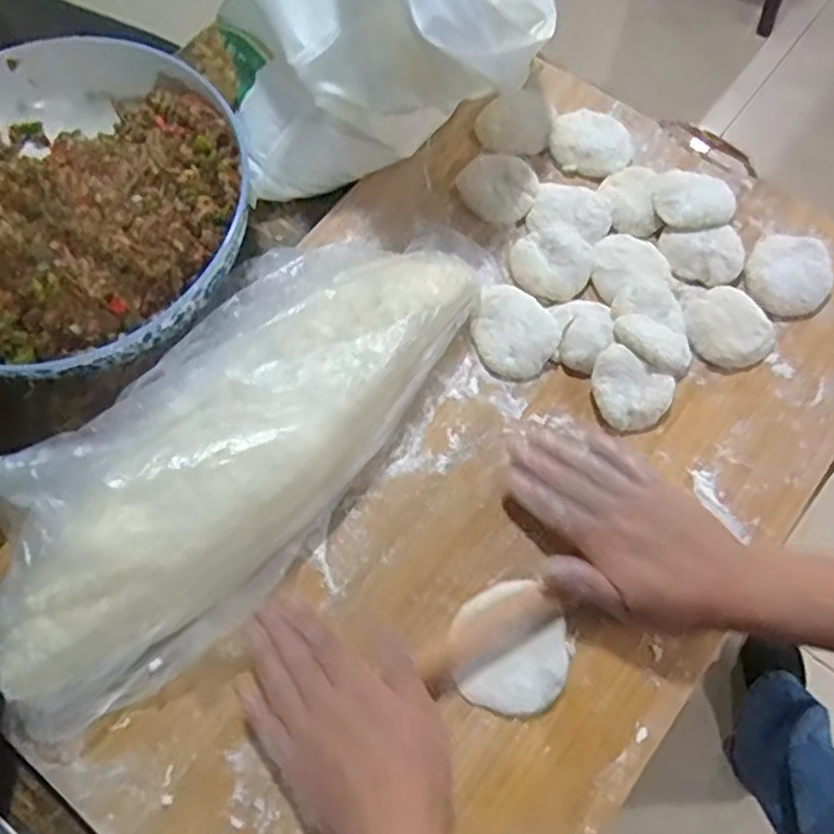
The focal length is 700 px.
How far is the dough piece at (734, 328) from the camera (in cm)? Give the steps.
Edge pixels: (685, 328), (774, 328)
Actual size ~ 6.9 cm
Apparent size = 774 - 685 = 89 px
Distance from the camera = focal length * actual size / apparent size = 700 * 6.9 / 89 = 54.3 cm
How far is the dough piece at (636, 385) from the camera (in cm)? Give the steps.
Edge pixels: (594, 363), (667, 411)
Actual size ~ 6.6 cm
Apparent size = sqrt((667 - 594)**2 + (411 - 363)**2) = 87 px
Distance from the camera = focal length * actual size / apparent size = 700 * 6.6 / 87 = 53.1 cm
